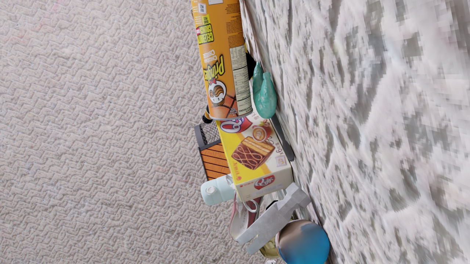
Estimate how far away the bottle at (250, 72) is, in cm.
66.4
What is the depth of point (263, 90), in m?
0.53
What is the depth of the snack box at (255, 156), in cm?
69.8
